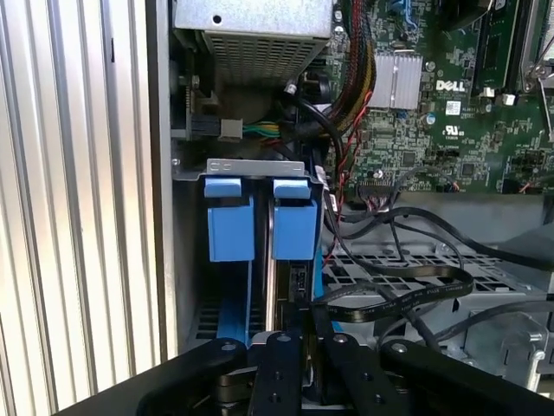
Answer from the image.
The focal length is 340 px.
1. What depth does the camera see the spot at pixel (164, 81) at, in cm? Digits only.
13.4
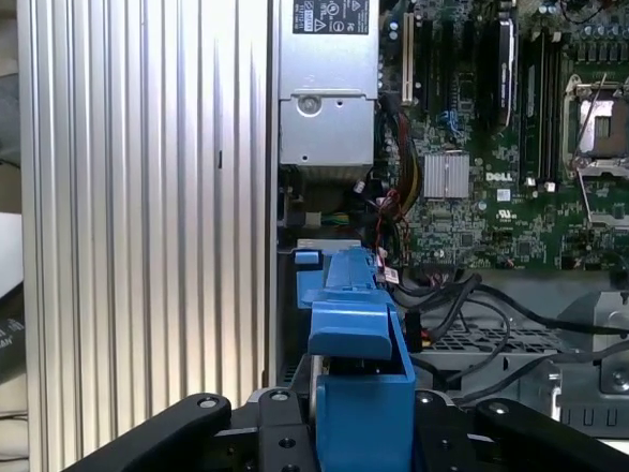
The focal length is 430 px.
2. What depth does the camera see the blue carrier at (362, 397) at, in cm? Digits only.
10.4
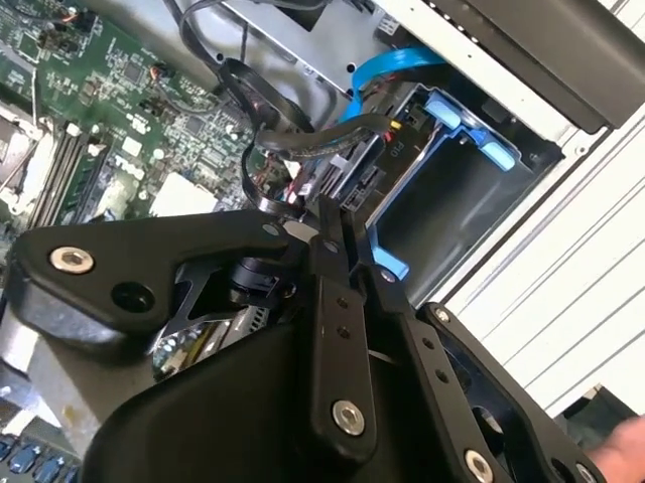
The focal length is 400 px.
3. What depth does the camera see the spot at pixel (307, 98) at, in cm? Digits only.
31.5
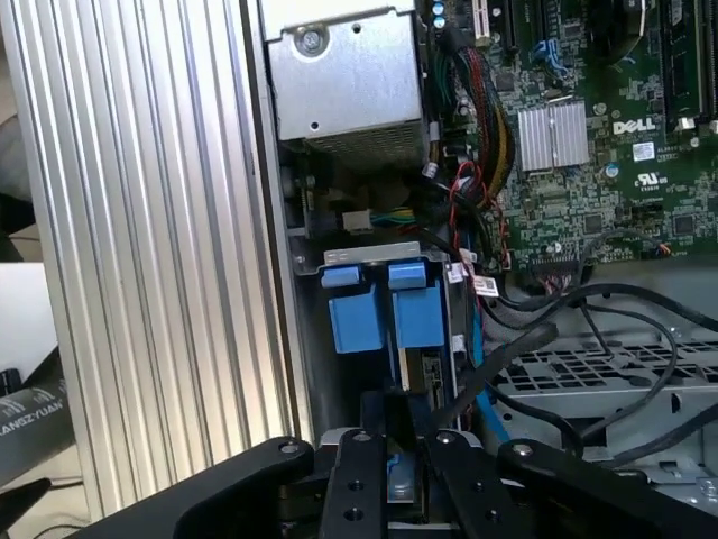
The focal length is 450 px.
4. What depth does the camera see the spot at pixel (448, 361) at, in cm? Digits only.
20.8
